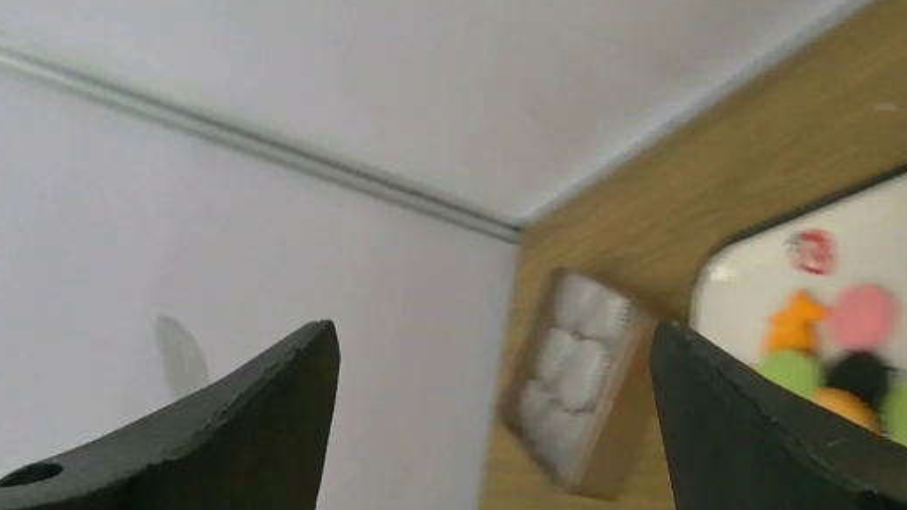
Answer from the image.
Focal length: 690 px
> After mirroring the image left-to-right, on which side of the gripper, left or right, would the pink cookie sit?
left
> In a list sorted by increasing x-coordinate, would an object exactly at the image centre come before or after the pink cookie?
before
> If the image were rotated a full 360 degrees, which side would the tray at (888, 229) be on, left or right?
right
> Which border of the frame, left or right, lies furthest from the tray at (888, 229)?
left
